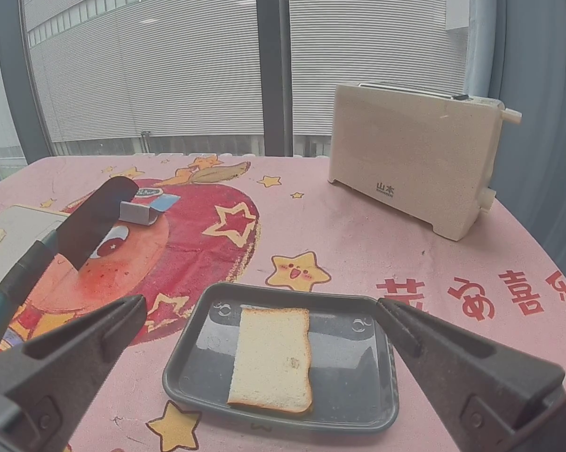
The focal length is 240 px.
depth at the bread at pixel [272, 362]: 17cm
sensor-to-spot at [285, 175] distance: 43cm
the spot at [67, 109] ↔ the spot at [71, 15] distance: 49cm
the spot at [411, 345] ↔ the spot at [177, 289] distance: 21cm
